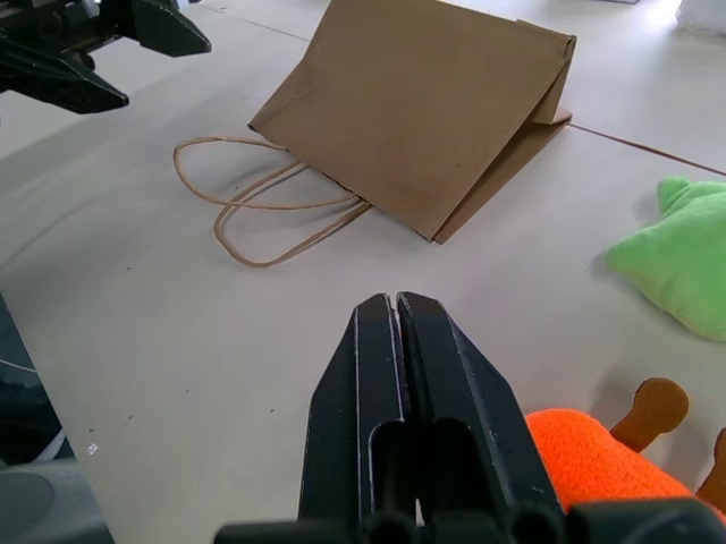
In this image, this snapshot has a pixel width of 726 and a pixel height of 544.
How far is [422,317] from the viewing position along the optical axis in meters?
0.079

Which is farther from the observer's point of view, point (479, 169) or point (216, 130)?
point (216, 130)

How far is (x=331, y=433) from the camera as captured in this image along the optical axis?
0.206 ft

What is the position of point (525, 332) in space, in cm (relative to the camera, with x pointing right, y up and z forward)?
(8.8, -3.2, 23.4)

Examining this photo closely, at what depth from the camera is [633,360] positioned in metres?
0.215

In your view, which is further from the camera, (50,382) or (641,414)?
(50,382)

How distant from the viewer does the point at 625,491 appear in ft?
0.469

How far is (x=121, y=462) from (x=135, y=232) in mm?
174

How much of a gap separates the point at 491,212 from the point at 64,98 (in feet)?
0.831

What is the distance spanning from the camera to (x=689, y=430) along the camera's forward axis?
18.9 centimetres

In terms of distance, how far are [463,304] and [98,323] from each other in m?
0.228

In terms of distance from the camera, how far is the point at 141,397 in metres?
0.247

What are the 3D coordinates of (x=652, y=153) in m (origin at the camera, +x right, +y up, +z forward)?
(0.202, 0.081, 0.303)

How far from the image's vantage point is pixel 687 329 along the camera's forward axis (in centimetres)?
22.1

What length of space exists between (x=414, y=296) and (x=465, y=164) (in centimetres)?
21.6

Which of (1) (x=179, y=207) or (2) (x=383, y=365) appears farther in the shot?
(1) (x=179, y=207)

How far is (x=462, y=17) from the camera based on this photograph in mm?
298
